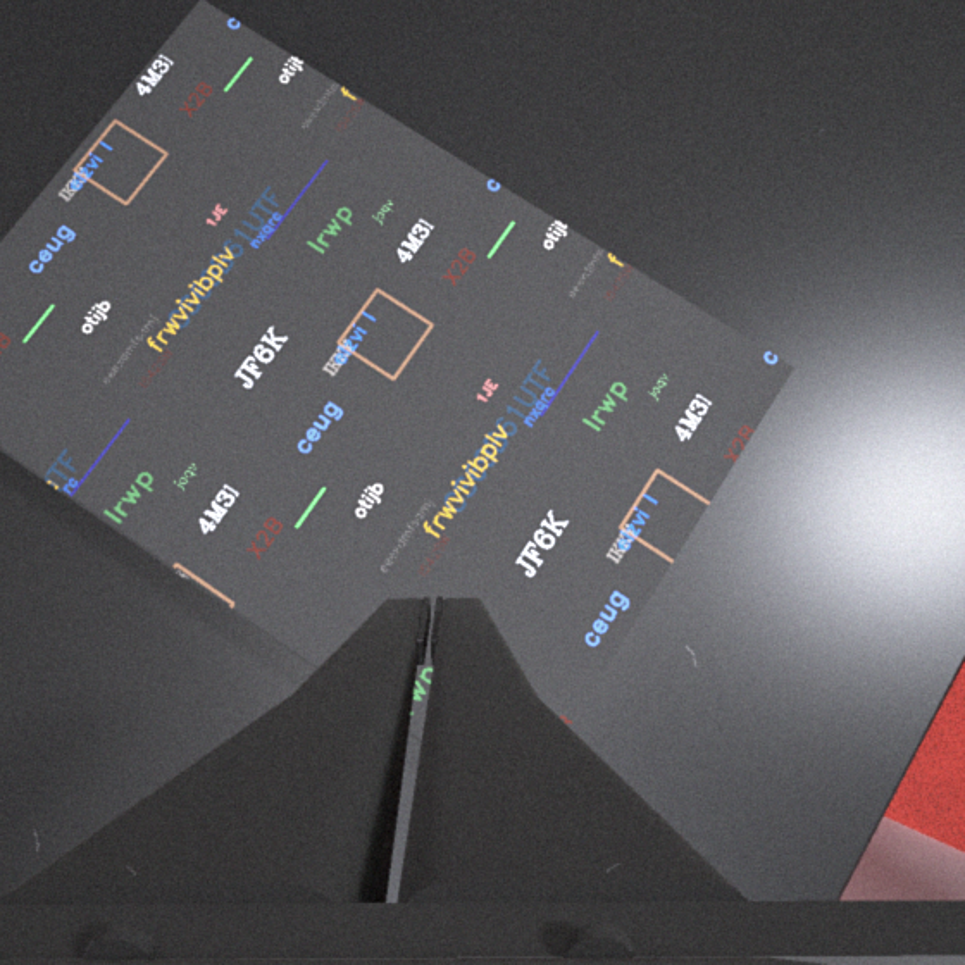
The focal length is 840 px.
the book @ column 357, row 369 in-plane gripper correction ... 3.1 cm left, 1.5 cm up
end effector move to pixel column 614, row 7 (L/R, U/D, F/B) ... 5.3 cm right, 12.9 cm up, 21.3 cm forward
left or right from the fingertips to pixel column 674, row 734 ... right
fingertip offset to pixel column 328, row 286 ... 4.1 cm left, 3.8 cm up, 14.4 cm forward
forward gap from the gripper tips along the tool axis to pixel column 674, row 734 ... 9.7 cm
